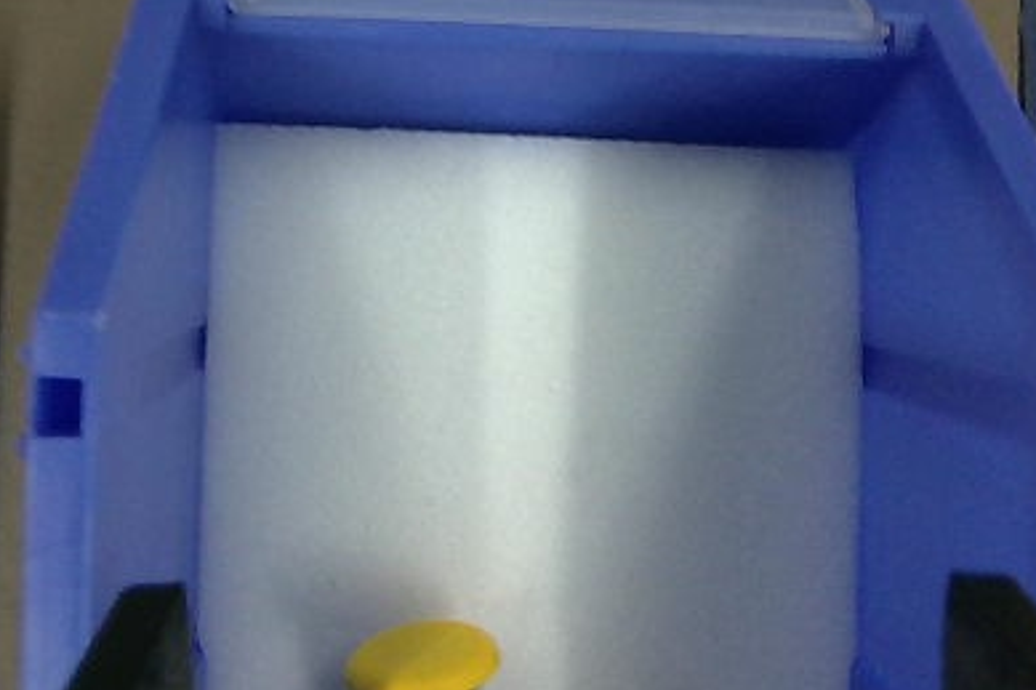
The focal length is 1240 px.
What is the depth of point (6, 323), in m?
0.352
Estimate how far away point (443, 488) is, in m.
0.323
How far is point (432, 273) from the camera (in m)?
0.325
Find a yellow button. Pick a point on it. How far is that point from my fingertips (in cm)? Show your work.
Where the fingertips would meet: pixel (559, 608), depth ~ 16.0 cm
Yellow button: pixel (419, 670), depth ~ 29.9 cm
Forward = object depth - fingertip depth = 29.9 - 16.0 = 13.9 cm
Right of the fingertips ~ -2.4 cm
Down from the fingertips ~ 6.5 cm
Straight-line distance = sqrt(forward**2 + right**2 + down**2) = sqrt(13.9**2 + (-2.4)**2 + 6.5**2) = 15.5 cm
